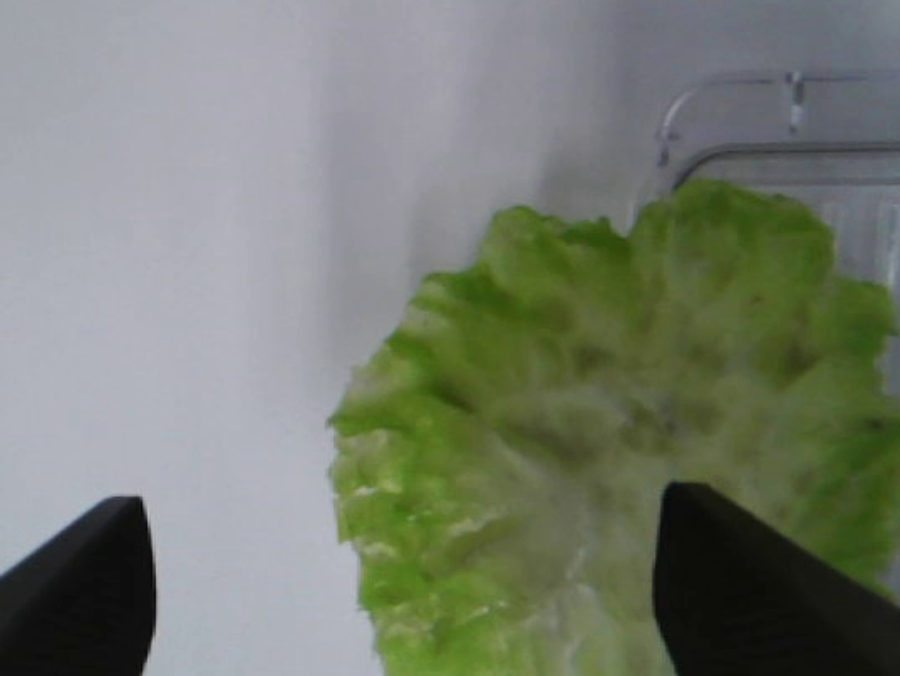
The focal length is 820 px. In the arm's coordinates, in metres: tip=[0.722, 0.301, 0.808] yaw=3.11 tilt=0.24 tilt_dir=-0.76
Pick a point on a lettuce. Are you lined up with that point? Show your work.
Lettuce: pixel (594, 366)
Where the gripper would land: (408, 522)
Offset right in the image: about 0.027 m
Offset up in the image: about 0.025 m
Image right, in the arm's axes = (cos(yaw), sin(yaw)) = (cos(3.11), sin(3.11)) = (-1.000, 0.032)
Image up, in the arm's axes = (-sin(yaw), cos(yaw)) = (-0.032, -1.000)
Move = offset right * image right + offset up * image up = 0.027 * (-1.000, 0.032) + 0.025 * (-0.032, -1.000) = (-0.028, -0.024) m
Target = tip + move = (0.722, 0.301) + (-0.028, -0.024) = (0.694, 0.277) m
Length of the move = sqrt((-0.028)^2 + (-0.024)^2) = 0.037 m
Lined up (within 0.02 m)? 0.037 >= 0.02, so no
